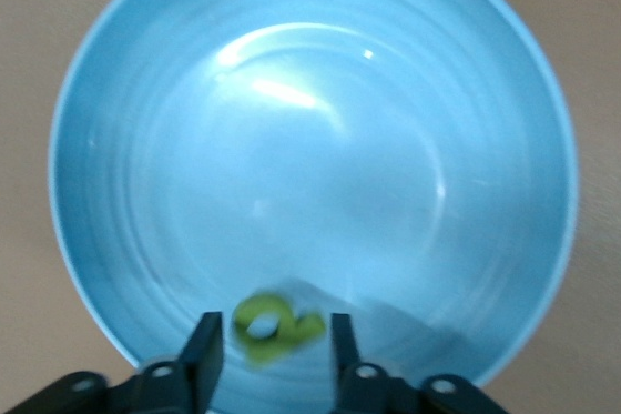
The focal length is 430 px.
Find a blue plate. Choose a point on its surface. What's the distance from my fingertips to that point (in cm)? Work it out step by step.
Where the fingertips would meet: at (274, 352), depth ≈ 16.4 cm
Blue plate: at (309, 118), depth ≈ 17.3 cm
Ahead = object depth - fingertip depth = 17.3 - 16.4 = 0.9 cm
Right of the fingertips ≈ 1.4 cm
Down from the fingertips ≈ -9.1 cm
Straight-line distance = √(ahead² + right² + down²) = √(0.9² + 1.4² + (-9.1)²) = 9.3 cm
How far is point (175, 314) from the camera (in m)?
0.188
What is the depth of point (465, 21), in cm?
14.8
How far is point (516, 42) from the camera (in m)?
0.143
